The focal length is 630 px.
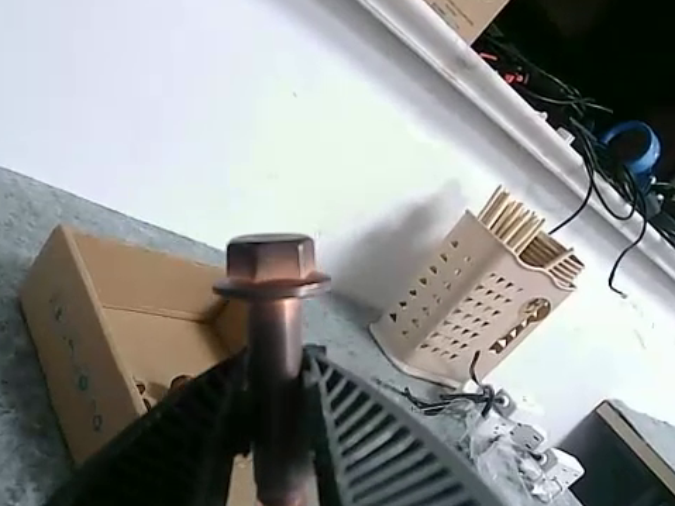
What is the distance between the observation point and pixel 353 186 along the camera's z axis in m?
0.60

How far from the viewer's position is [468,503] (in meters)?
0.09

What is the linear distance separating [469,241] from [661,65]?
57.5cm

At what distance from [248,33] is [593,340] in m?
0.72

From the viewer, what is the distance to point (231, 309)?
17.17 inches

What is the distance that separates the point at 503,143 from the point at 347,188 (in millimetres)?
175

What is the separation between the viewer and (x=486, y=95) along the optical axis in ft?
1.92

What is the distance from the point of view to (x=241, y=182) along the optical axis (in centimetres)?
53.7

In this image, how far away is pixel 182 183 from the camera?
1.681 feet

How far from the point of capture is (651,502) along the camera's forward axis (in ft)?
3.54

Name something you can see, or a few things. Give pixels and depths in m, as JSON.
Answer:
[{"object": "beige slotted rack", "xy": [482, 293], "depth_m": 0.599}, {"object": "copper bolt", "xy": [271, 267], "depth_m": 0.105}]

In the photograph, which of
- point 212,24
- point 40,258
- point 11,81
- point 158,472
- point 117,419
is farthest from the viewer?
point 212,24

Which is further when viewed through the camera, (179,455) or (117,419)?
(117,419)

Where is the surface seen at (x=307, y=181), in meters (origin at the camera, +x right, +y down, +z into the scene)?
(-0.027, -0.064, 0.569)

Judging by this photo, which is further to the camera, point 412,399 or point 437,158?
point 437,158

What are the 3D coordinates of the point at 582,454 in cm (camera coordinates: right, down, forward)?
(44.2, 36.4, 116.7)

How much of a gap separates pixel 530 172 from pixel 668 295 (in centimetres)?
41.7

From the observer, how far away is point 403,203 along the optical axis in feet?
2.11
